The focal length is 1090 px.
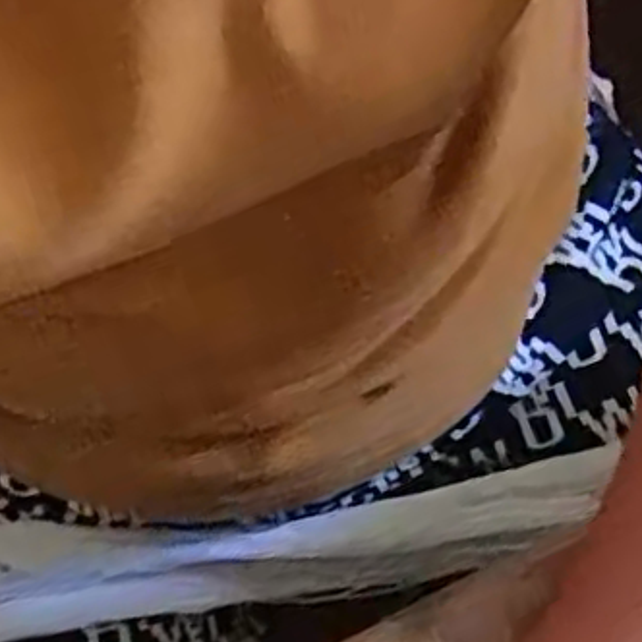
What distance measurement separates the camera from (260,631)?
22.45 inches

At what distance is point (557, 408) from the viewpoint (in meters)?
0.51

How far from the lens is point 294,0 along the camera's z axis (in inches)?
8.40

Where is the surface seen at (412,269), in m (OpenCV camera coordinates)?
(0.031, -0.017, 0.365)

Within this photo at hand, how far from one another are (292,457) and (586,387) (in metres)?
0.17

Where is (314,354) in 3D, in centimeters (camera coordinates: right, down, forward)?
(-0.2, 1.2, 37.7)

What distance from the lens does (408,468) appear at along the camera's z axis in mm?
509

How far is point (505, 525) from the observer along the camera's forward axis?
0.51 meters

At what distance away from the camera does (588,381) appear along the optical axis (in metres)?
0.51

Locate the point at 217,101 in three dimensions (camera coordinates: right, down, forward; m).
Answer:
(-0.020, -0.044, 0.225)

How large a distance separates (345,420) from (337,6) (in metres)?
0.21

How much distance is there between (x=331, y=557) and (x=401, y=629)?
0.708 ft

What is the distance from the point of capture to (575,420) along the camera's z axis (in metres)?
0.51

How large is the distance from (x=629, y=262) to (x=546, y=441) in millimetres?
95

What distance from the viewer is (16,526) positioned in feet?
1.60

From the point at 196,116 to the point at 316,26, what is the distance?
0.100 feet

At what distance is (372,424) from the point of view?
41.9 centimetres
